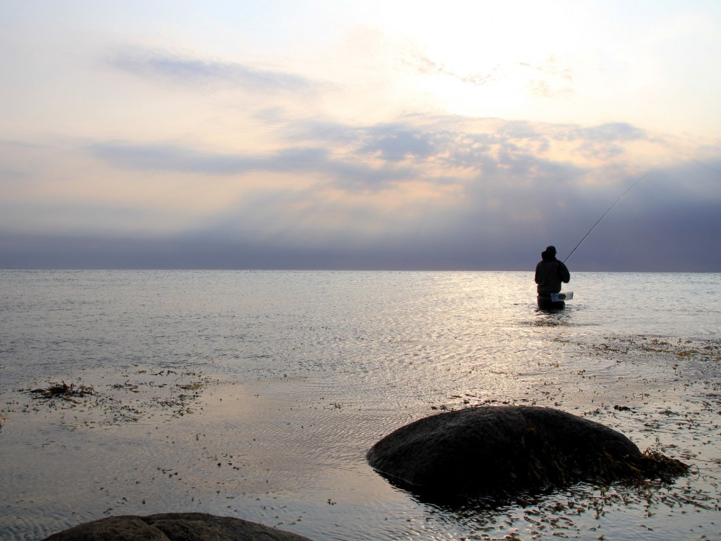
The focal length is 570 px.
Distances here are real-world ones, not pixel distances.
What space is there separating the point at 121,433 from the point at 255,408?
251cm

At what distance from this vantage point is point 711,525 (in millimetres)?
5438

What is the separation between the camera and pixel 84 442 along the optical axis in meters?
8.56

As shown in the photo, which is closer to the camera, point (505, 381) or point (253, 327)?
point (505, 381)

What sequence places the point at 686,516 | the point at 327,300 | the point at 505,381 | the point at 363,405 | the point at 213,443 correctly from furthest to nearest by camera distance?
the point at 327,300
the point at 505,381
the point at 363,405
the point at 213,443
the point at 686,516

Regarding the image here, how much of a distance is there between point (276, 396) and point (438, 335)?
38.5 feet

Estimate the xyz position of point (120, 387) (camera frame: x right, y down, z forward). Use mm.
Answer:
(-5212, 2553, 12526)

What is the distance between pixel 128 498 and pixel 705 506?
6150mm

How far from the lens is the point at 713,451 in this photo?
7.47 meters

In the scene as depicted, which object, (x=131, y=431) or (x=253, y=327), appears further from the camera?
(x=253, y=327)

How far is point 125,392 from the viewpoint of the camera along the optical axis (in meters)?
12.0

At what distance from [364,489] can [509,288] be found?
7328cm

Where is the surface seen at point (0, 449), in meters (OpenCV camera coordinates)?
(-5.11, 2.54, 8.20)

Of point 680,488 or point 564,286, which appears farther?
point 564,286

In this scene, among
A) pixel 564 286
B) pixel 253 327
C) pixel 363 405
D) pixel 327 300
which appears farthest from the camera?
pixel 564 286

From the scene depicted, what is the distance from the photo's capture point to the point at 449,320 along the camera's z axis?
28767 millimetres

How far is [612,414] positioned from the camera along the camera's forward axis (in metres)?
9.57

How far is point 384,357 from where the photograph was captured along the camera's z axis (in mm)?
16932

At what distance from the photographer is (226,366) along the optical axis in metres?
15.6

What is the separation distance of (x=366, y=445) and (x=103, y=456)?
365cm

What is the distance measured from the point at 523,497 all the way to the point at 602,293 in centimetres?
5509

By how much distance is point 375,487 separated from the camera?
668 centimetres

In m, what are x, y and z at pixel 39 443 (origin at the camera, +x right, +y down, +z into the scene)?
(-4.75, 2.56, 8.54)
